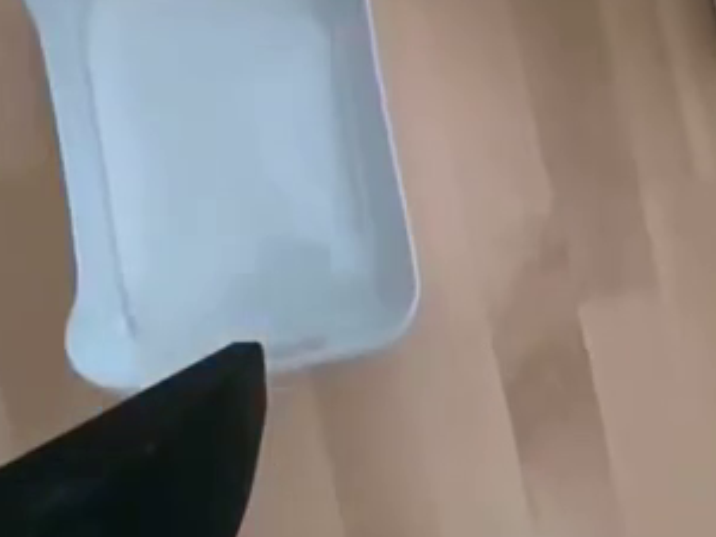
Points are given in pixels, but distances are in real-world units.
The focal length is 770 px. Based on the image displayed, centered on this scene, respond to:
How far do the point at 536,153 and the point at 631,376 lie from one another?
0.418 feet

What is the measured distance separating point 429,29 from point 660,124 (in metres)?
0.132

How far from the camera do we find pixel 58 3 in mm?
343

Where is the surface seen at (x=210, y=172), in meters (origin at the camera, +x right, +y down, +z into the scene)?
(-0.070, -0.047, 0.385)

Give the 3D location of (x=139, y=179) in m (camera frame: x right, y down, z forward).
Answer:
(-0.104, -0.043, 0.384)

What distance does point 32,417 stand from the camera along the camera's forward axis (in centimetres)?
38.7

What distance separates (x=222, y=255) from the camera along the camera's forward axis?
385 millimetres

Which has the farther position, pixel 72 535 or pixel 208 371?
pixel 208 371

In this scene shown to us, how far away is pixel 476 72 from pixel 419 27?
3.7 cm

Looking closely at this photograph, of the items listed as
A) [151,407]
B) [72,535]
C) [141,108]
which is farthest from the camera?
[141,108]

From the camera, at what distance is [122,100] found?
15.15 inches

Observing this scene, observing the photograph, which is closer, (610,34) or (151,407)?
(151,407)

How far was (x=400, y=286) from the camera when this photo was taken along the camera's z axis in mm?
378

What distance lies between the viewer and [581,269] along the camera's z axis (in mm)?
395

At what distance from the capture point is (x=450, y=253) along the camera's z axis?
39.3cm

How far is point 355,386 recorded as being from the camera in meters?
0.392

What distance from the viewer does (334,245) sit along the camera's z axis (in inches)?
15.22

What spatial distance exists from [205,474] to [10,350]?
1.097 feet

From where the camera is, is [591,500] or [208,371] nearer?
[208,371]

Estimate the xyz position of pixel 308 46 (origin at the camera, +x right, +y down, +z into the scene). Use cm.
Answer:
(-2.4, -11.1, 38.8)

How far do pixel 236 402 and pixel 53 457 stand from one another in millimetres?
24

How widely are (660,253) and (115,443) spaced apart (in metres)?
0.369

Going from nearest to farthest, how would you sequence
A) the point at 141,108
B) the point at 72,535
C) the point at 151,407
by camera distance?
1. the point at 72,535
2. the point at 151,407
3. the point at 141,108
